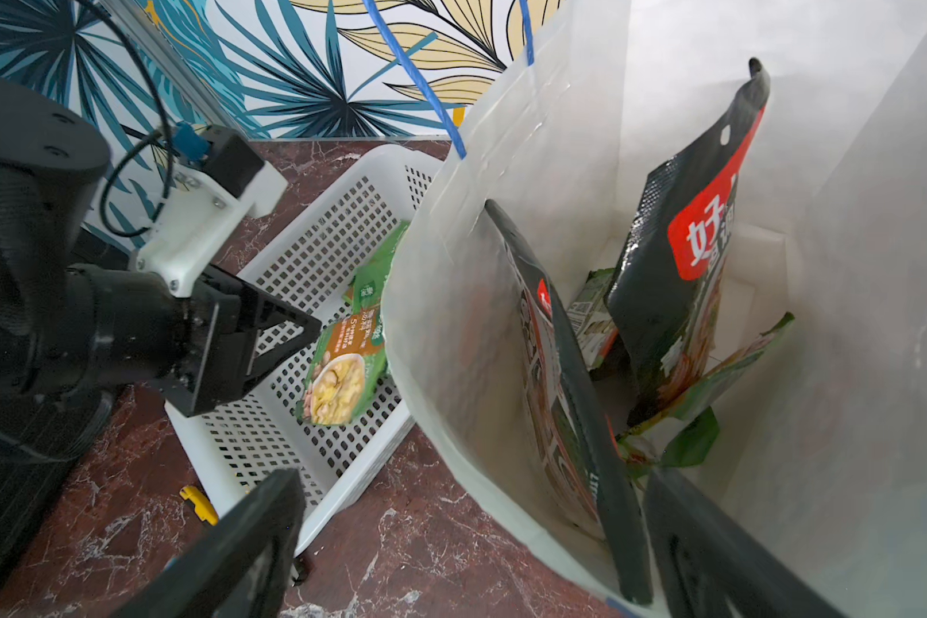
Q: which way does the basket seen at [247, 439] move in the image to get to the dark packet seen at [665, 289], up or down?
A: Up.
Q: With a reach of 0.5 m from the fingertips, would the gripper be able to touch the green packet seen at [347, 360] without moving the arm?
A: Yes.
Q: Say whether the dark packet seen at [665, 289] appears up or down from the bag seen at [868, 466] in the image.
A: Up.
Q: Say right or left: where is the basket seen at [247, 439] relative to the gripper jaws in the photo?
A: Left.
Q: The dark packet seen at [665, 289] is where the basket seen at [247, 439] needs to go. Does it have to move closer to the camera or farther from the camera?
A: Closer.
